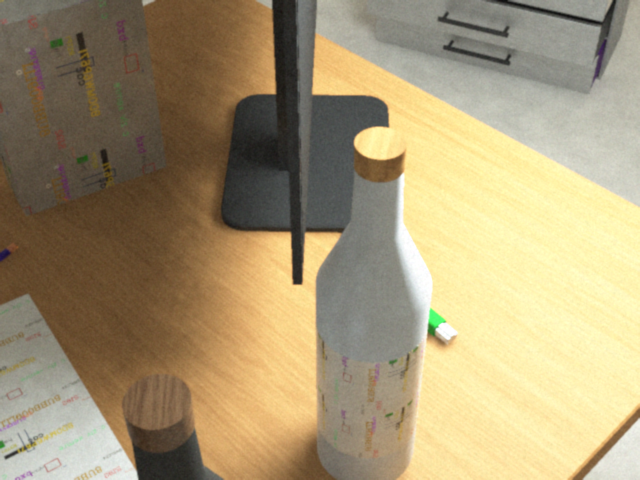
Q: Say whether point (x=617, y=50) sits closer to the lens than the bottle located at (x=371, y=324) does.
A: no
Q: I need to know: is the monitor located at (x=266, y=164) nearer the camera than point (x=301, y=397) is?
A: no
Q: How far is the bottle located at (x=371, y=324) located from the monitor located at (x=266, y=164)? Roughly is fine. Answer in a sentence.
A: It comes to 42 centimeters.
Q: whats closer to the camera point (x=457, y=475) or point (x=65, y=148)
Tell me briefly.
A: Looks like point (x=457, y=475).
